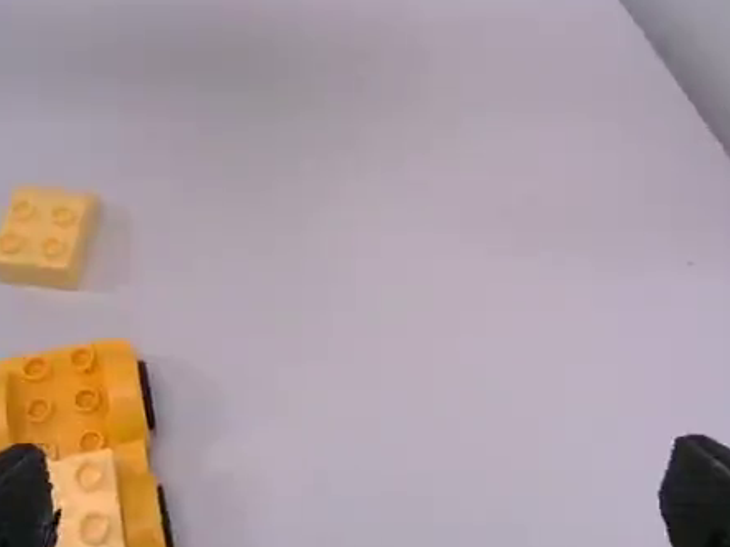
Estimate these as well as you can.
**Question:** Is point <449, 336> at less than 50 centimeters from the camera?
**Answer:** Yes.

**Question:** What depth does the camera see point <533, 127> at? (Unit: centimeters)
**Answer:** Approximately 38.8 centimeters.

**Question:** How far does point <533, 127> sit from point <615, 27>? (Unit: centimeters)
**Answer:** Roughly 14.4 centimeters.

